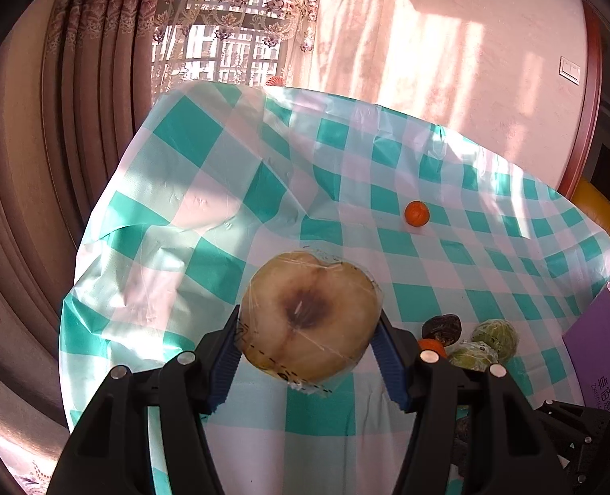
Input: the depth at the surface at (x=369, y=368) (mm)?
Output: ~185 millimeters
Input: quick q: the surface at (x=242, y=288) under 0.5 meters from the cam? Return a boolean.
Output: true
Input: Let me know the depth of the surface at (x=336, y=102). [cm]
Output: ~42.0 centimeters
